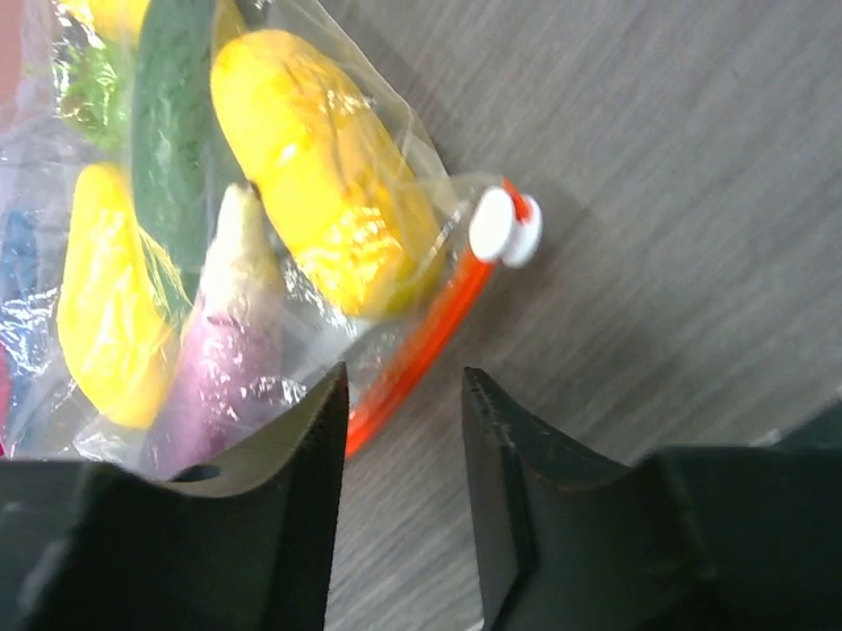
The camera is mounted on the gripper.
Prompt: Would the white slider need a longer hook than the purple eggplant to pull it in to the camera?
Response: no

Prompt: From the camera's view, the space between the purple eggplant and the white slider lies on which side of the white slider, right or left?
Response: left

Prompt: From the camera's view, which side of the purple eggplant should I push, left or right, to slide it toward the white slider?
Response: left

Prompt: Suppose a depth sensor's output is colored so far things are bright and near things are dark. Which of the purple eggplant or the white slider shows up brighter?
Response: the purple eggplant

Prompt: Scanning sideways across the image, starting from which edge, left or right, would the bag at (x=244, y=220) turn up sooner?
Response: left

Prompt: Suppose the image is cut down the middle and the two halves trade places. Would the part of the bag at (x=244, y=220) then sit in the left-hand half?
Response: no

